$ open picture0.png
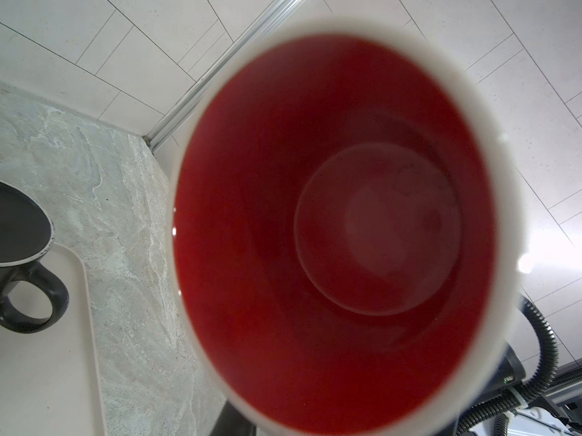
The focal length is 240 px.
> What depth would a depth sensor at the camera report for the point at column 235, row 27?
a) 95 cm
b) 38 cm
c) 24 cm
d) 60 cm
d
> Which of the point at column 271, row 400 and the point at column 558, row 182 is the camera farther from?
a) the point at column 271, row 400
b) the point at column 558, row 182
b
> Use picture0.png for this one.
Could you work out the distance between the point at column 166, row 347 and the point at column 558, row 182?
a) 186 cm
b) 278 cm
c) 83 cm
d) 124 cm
c
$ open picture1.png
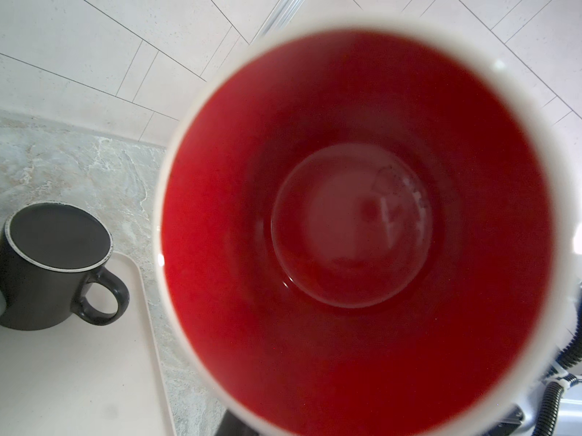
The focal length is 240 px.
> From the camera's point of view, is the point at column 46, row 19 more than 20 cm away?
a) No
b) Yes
b
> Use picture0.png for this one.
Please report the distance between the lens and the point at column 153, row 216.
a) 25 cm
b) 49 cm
b
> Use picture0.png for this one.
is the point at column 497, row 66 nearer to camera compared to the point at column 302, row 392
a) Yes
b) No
b
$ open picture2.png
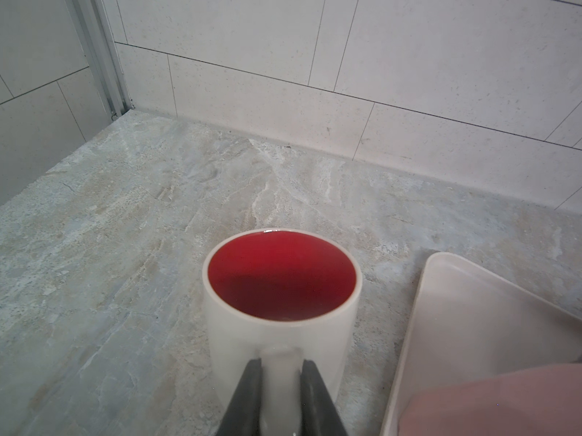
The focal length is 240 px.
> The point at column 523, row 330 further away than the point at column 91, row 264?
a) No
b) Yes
b
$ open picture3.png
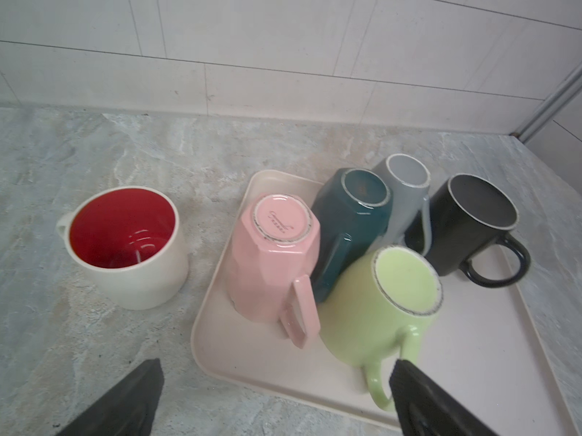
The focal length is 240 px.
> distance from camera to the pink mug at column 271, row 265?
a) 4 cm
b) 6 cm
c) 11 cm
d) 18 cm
d
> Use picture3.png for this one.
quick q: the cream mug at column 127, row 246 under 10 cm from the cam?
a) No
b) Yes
a
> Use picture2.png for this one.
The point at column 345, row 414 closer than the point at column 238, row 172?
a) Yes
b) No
a
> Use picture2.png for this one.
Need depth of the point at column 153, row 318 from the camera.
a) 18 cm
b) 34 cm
a
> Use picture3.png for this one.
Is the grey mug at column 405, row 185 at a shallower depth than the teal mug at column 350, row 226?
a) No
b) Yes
a
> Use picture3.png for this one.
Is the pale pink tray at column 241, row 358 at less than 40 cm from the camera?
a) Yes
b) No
a
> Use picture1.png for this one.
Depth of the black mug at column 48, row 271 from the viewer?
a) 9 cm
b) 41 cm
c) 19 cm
c
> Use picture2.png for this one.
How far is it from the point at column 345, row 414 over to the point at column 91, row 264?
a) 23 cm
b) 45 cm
a
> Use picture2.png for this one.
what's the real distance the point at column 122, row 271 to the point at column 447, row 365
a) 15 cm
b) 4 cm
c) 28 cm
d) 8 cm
c
